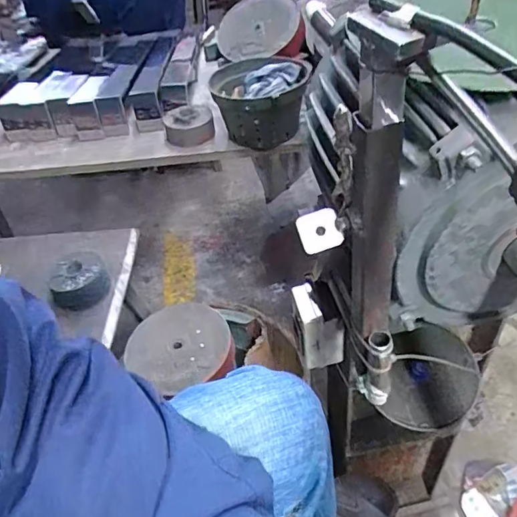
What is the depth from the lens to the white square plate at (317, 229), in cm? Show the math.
Opposite edges: (296, 230), (336, 216)
Physical size parallel to the image plane ≈ 3.0 cm
Apparent size = √((336 − 296)² + (230 − 216)²) = 42 px
Focal length ≈ 480 px
Depth = focal length × physical size ÷ apparent size = 480 × 3.0 ÷ 42 = 34.3 cm
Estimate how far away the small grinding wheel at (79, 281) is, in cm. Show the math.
Opposite edges: (48, 281), (110, 281)
Physical size parallel to the image plane ≈ 10.5 cm
Apparent size = 110 − 48 = 62 px
Depth = focal length × physical size ÷ apparent size = 480 × 10.5 ÷ 62 = 81.3 cm
